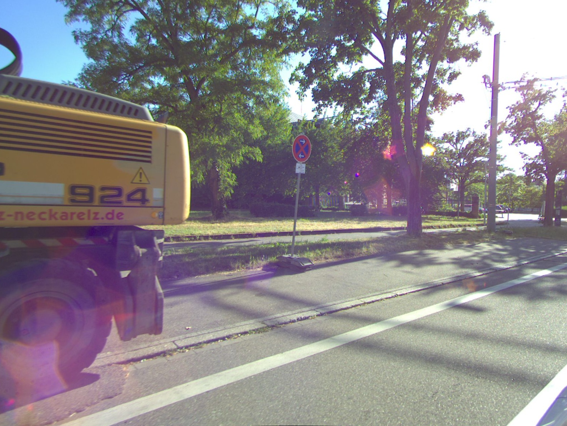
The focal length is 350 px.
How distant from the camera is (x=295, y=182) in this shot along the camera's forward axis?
37140mm

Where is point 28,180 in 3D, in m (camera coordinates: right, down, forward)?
(-2.07, -0.26, 2.95)

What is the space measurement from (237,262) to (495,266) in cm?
685

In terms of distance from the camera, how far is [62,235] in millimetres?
4114

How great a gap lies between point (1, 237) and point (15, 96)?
5.39ft

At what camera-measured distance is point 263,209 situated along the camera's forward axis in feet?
71.6

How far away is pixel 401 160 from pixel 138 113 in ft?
41.3

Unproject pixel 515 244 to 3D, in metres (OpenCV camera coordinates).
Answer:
(9.33, 1.22, 13.76)

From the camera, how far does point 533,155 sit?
86.0 ft

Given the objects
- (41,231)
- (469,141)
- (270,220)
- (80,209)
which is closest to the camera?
(80,209)

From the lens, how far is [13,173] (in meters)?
2.88

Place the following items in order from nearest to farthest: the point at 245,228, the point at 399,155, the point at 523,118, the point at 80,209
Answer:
the point at 80,209 < the point at 245,228 < the point at 399,155 < the point at 523,118

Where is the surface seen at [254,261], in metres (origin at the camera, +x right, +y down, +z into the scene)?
(-0.64, 1.05, 7.96)

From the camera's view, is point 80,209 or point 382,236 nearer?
point 80,209

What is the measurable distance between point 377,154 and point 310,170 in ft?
21.9

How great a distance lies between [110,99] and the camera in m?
3.63

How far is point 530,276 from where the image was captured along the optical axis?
8.01 metres

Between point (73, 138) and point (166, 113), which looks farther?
point (166, 113)

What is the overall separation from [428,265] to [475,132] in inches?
1376

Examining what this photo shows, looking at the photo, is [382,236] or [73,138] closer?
[73,138]

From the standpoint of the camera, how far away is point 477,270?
8604 mm

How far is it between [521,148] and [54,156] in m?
31.2

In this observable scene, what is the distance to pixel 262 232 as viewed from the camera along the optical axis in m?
13.5
